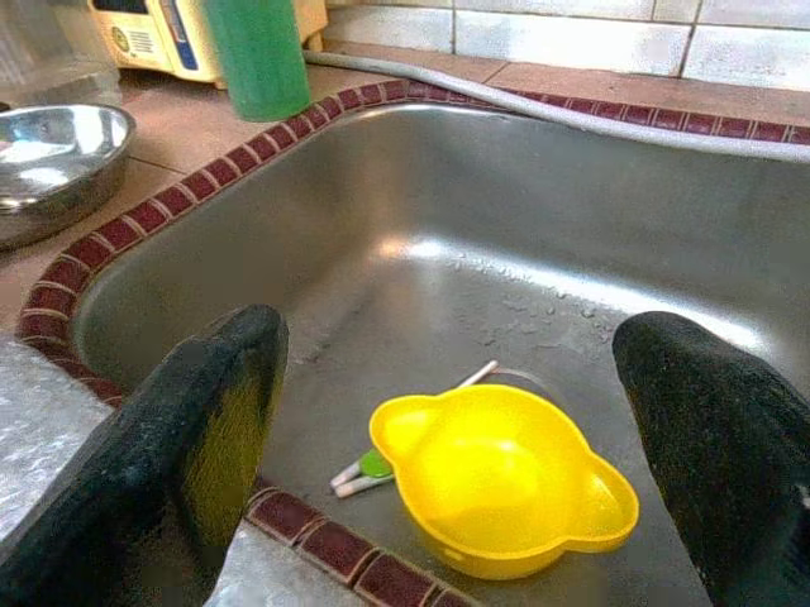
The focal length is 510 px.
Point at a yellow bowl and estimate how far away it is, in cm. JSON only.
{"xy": [500, 476], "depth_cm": 28.8}
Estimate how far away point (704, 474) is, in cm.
7.2
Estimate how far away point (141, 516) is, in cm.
5.6
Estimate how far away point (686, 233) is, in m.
0.34
